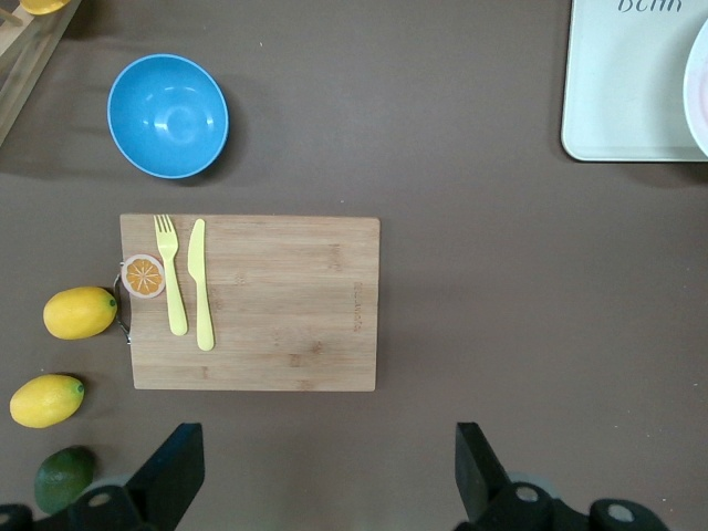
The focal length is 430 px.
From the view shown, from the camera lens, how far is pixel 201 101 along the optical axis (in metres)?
0.52

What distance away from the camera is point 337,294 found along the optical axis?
56.5 centimetres

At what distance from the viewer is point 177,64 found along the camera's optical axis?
485 millimetres

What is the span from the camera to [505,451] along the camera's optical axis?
62.4cm

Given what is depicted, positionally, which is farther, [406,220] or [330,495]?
[330,495]

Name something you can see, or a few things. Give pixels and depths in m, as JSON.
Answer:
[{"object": "blue bowl", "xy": [167, 115], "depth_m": 0.523}, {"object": "board", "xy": [277, 300], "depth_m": 0.565}, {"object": "fork", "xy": [169, 276], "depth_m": 0.550}]

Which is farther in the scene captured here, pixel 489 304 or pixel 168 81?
pixel 489 304

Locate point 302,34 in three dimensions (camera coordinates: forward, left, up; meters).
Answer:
(0.520, 0.067, 0.288)

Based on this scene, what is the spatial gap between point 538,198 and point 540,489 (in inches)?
20.37

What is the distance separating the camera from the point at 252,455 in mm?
615

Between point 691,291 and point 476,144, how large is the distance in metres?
0.37

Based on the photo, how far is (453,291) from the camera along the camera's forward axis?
0.58 m

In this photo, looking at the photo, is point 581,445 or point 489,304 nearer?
point 489,304

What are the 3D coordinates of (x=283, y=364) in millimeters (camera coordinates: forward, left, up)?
(582, 100, -128)

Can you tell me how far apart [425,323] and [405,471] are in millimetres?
227

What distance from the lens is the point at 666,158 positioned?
0.56 m

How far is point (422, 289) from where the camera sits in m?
0.58

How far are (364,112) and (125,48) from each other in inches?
11.86
